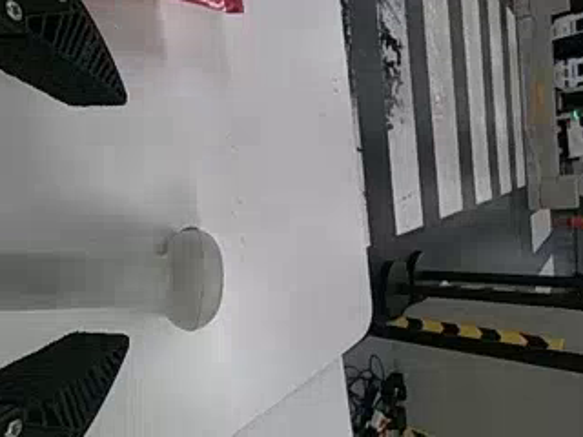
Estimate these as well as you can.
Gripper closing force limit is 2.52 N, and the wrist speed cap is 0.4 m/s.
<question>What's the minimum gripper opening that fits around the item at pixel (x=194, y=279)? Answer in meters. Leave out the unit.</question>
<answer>0.033</answer>
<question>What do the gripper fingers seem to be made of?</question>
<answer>Black plastic or rubber</answer>
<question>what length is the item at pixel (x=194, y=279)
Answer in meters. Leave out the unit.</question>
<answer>0.065</answer>
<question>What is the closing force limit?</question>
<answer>The closing force limit is 2.52 N.</answer>
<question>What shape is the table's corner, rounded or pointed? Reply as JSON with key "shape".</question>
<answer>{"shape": "rounded"}</answer>
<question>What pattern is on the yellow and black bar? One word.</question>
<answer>Striped</answer>
